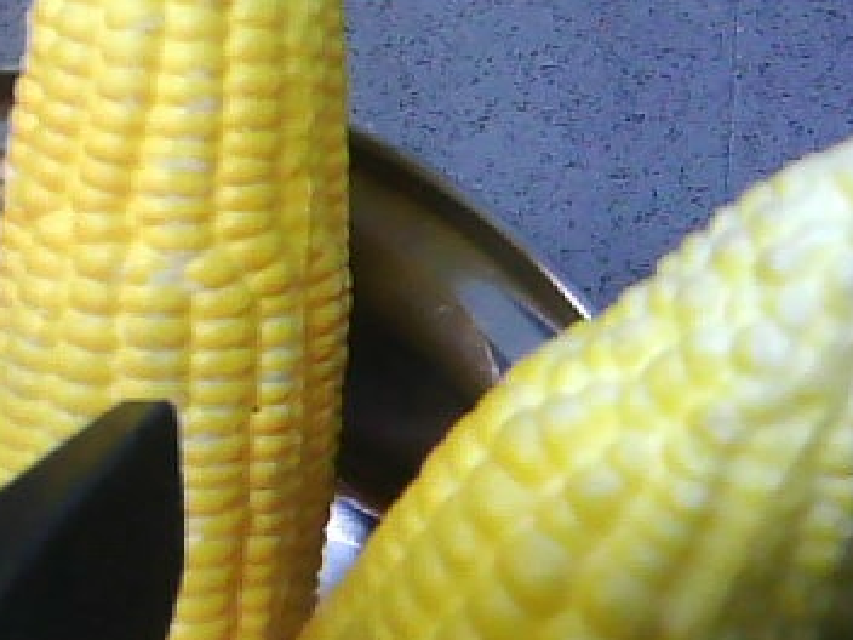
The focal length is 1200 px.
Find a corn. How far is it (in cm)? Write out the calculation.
Location: (173, 219)
Opposite edges: (1, 213), (345, 248)
Size in the image = √((345 - 1)² + (248 - 213)²) = 346 px
Real size ≈ 4.4 cm
Depth = focal length × real size / size in the image = 1200 × 4.4 / 346 = 15.3 cm
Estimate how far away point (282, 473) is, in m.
0.163
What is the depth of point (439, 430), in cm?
18.7
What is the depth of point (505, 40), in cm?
40.5
